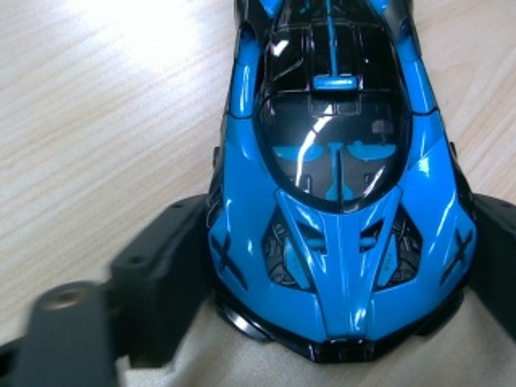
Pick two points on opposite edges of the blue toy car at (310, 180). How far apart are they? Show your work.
True span ~ 6.0 cm
Edge pixels: (212, 180), (465, 180)
Span in the image = 465 - 212 = 253 px
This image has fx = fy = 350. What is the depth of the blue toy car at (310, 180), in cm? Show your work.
Depth = focal length * true span / span in the image = 350 * 6.0 / 253 = 8.3 cm
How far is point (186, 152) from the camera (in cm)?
12.4
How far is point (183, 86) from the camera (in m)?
0.141
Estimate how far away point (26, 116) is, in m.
0.132
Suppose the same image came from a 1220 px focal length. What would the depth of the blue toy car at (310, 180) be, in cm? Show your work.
Depth = focal length * true span / span in the image = 1220 * 6.0 / 253 = 28.9 cm
